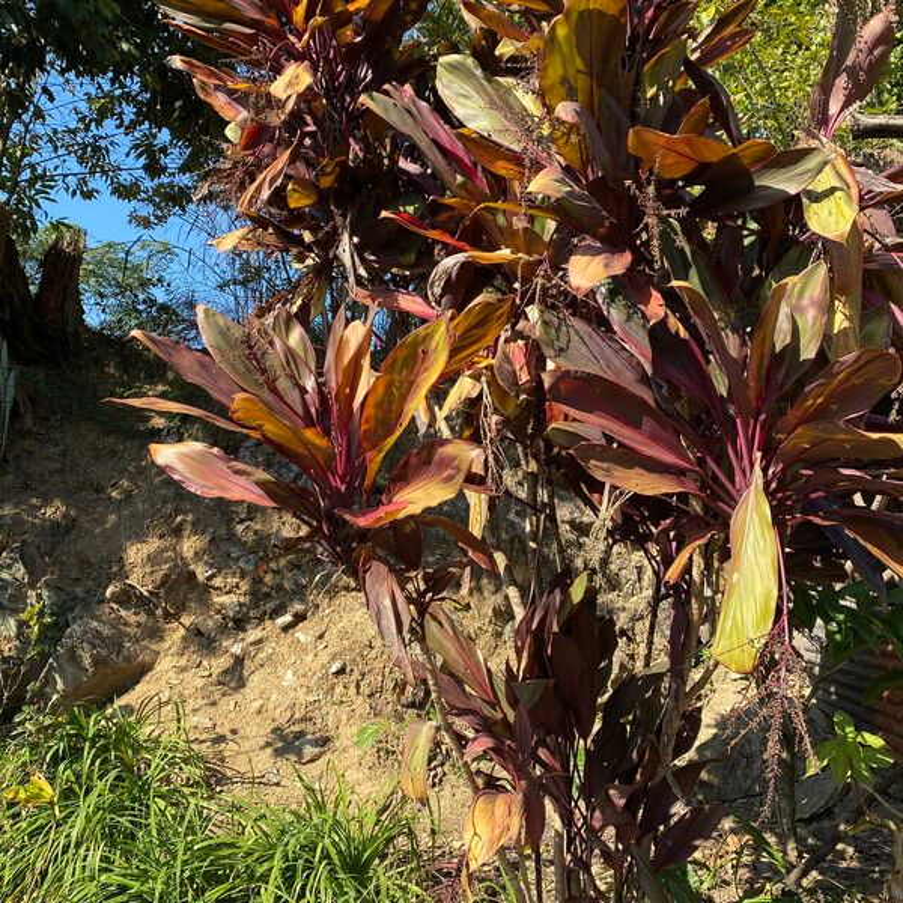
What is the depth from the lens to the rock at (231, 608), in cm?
464.5
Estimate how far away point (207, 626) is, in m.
4.594
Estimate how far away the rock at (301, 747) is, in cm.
389.5
